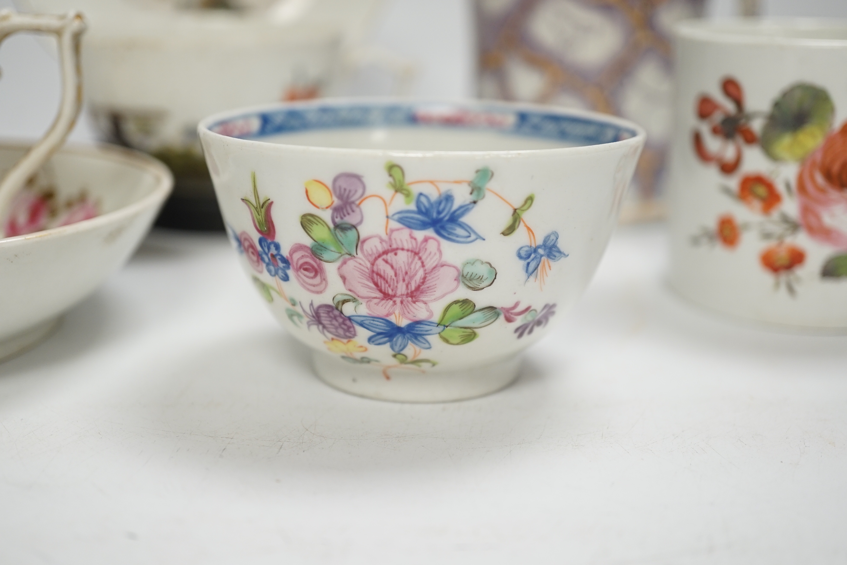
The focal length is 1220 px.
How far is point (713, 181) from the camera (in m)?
0.294
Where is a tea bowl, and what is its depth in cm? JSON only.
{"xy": [418, 231], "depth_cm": 21.7}
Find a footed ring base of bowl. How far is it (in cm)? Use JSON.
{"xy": [415, 380], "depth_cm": 24.5}
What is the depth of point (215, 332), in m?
0.288
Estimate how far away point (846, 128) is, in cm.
27.1
